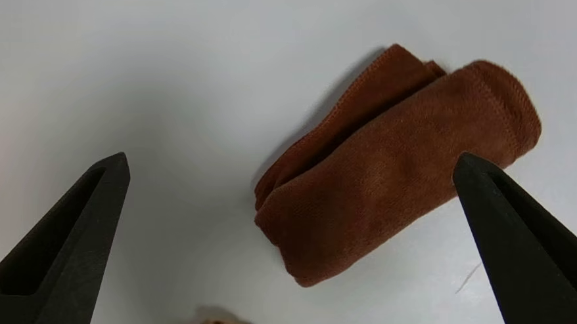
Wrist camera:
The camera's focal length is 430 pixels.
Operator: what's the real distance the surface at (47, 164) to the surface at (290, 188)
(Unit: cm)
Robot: ~19 cm
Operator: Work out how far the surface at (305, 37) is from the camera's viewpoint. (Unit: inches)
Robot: About 12 in.
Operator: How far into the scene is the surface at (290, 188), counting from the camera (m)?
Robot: Looks like 0.23 m.
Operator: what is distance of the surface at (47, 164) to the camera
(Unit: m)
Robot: Around 0.30 m.
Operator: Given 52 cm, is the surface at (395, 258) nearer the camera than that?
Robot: Yep
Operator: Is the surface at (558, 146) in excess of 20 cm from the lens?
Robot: Yep
